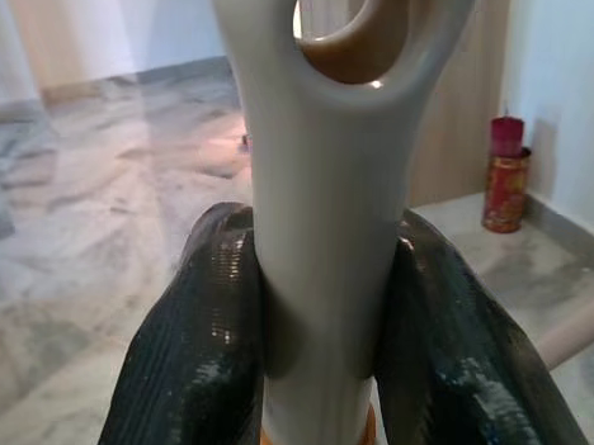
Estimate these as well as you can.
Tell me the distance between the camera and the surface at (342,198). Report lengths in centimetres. Roughly 6.3 cm
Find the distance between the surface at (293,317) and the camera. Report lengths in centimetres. Roughly 7.4 cm
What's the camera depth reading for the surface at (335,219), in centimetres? Roughly 6.5 cm
